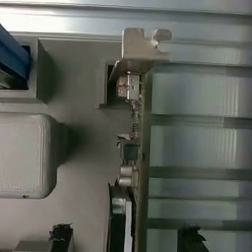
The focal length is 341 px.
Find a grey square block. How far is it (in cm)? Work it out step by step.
Location: (13, 155)
Endpoints: (15, 197), (18, 112)
Span in pixels = √((18 - 15)² + (197 - 112)²) = 85 px
Real span ≈ 2.8 cm
Depth = focal length × real span / span in pixels = 341 × 2.8 / 85 = 11.2 cm
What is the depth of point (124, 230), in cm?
17.8
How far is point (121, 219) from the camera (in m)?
0.178
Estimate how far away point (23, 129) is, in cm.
11.2
